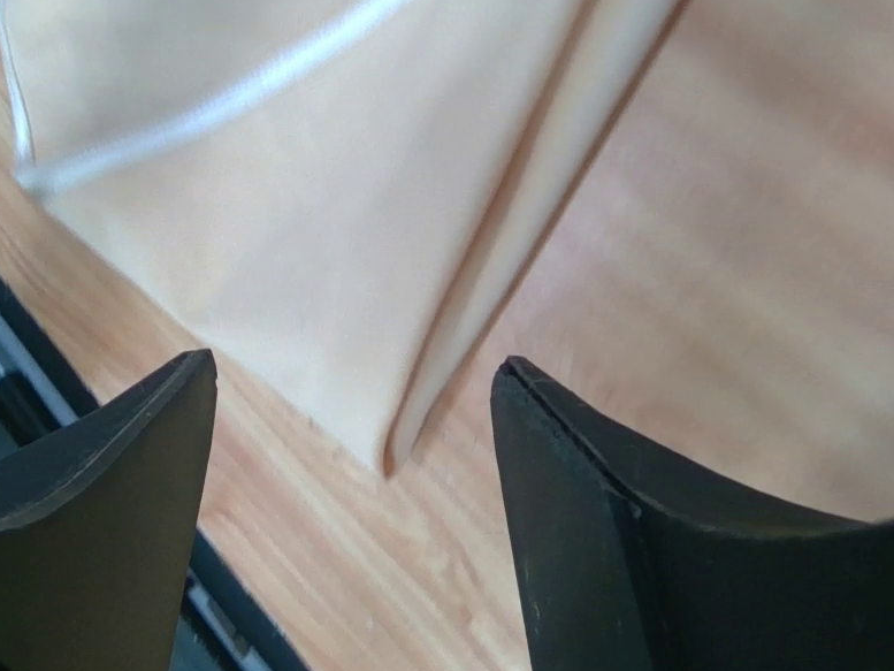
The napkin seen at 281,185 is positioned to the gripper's left.
